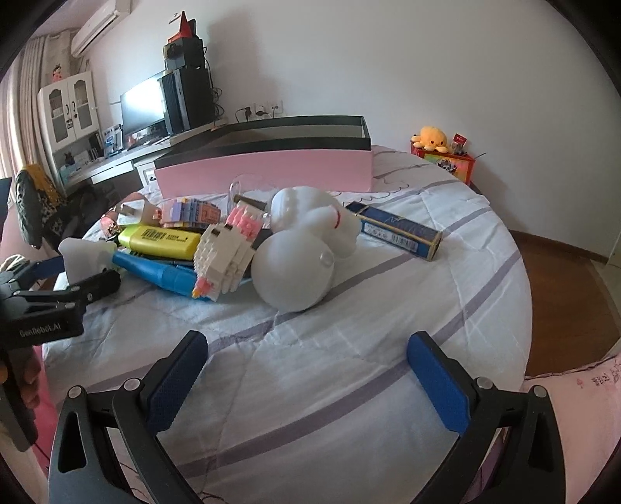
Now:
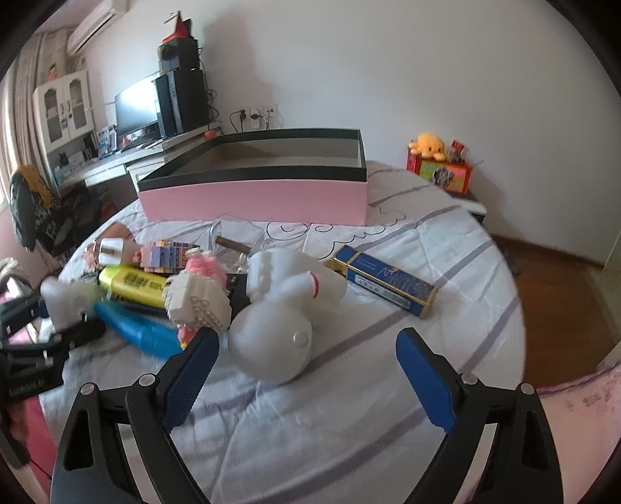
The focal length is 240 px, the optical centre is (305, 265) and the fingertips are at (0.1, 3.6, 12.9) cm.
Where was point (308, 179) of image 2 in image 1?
[317, 149]
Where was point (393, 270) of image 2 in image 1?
[399, 218]
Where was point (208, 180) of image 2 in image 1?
[221, 154]
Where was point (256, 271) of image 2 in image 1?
[281, 204]
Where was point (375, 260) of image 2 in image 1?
[382, 212]
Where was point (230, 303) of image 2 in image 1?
[251, 245]
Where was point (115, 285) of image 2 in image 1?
[133, 242]
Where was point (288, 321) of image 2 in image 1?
[313, 244]
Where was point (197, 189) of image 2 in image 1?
[211, 164]
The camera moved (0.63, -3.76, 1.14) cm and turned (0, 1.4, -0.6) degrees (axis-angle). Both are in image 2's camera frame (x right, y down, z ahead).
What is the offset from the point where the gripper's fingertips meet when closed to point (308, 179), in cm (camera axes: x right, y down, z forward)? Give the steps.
In image 1: (317, 149)
Lens distortion: too large to triangulate
Depth by eye ≈ 20.6 cm
Right of the camera ≈ 0.3 cm
Down from the camera ≈ -7.7 cm
Offset = (right, down, depth) − fingertips = (0.3, -7.7, 20.6) − (0.1, 3.6, 12.9) = (0.2, -11.3, 7.7) cm
Between the fingers? no
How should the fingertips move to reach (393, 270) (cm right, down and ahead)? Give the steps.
In image 1: (399, 218)
Lens distortion: small
Without the rotation = (399, 218) rotated by (0, -1.4, 0.6) degrees = (393, 219)
Parallax in y = 219 − 270 = -51 px
Pixels from centre = 219 − 265 = -46 px
Depth = (focal length × move down − pixels from centre × move ahead) / parallax = (240 × (-3.76) − (-46) × 1.14) / (-51) = (-902.4 − (-52.44)) / (-51) = -849.96 / (-51) = 16.7 cm
Right of the camera ≈ 6.4 cm
Down from the camera ≈ 0.3 cm
Offset = (right, down, depth) − fingertips = (6.4, 0.3, 16.7) − (0.1, 3.6, 12.9) = (6.3, -3.3, 3.8) cm
Between the fingers? no
